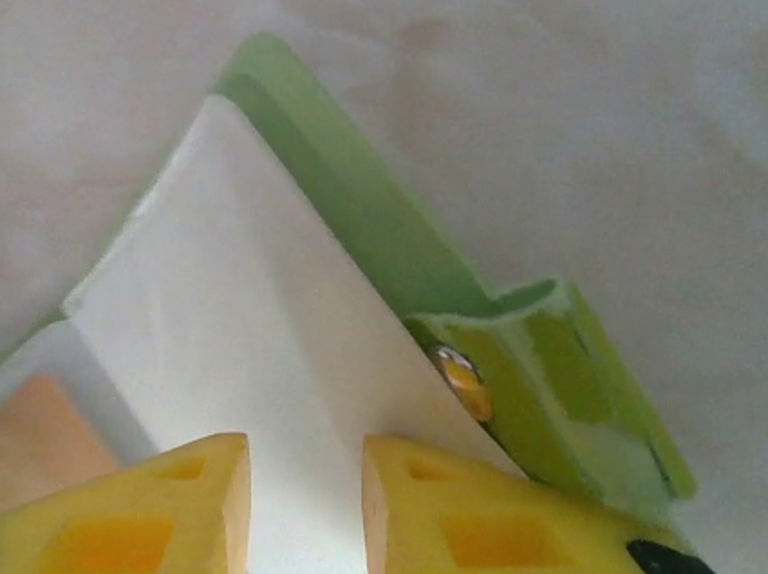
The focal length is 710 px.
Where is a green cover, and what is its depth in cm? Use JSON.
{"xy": [575, 421], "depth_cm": 8.2}
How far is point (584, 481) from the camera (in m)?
0.083
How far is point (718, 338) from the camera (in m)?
0.105
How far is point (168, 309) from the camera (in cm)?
12.8
